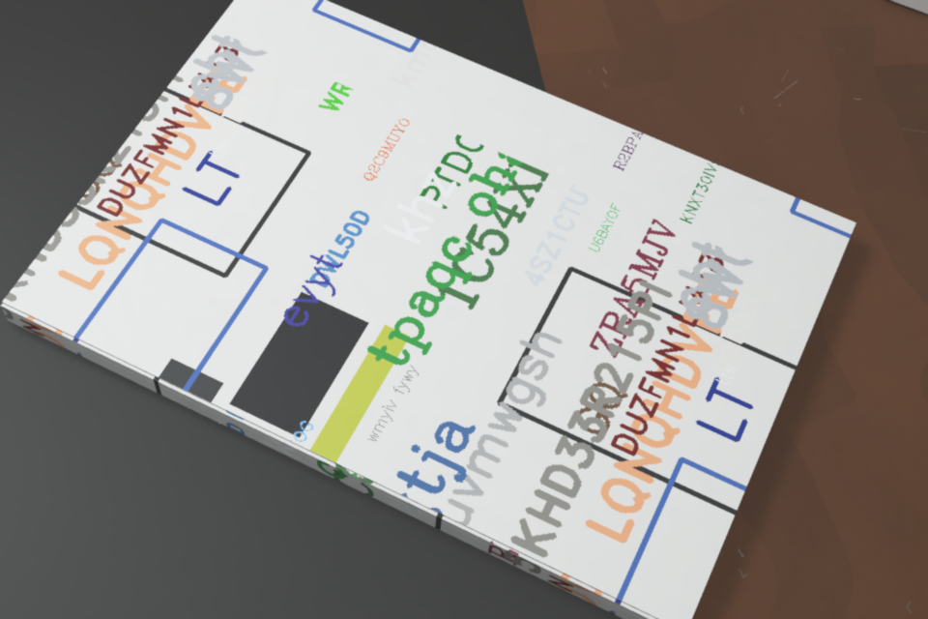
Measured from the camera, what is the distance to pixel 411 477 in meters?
0.434

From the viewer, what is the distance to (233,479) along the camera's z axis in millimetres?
442

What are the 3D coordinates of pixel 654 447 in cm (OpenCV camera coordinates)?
(6.0, 4.3, 44.4)

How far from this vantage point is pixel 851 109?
1.736 feet

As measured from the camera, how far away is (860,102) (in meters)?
0.531

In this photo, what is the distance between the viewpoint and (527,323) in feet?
1.519

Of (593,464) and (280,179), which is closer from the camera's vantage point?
(593,464)

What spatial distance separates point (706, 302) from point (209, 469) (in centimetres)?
17.1

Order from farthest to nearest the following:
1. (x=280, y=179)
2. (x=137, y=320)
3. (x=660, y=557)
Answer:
(x=280, y=179) → (x=137, y=320) → (x=660, y=557)

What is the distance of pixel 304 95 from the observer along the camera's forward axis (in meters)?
0.504

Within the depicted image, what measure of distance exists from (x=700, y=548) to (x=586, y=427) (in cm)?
5.2

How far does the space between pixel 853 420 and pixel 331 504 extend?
0.173m

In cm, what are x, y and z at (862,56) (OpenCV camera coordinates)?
(15.3, -9.7, 54.2)

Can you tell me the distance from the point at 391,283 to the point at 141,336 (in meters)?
0.082

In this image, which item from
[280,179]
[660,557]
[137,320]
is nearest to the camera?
[660,557]

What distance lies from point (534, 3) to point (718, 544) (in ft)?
0.748

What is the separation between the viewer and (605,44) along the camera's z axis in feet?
1.763

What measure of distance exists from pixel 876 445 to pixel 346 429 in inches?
6.78

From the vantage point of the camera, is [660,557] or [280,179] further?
[280,179]

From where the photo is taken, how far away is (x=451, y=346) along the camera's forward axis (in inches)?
18.00

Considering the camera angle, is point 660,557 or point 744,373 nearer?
point 660,557

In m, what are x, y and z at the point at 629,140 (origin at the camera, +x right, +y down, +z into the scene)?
(0.059, -0.060, 0.502)

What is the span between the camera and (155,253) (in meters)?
0.468
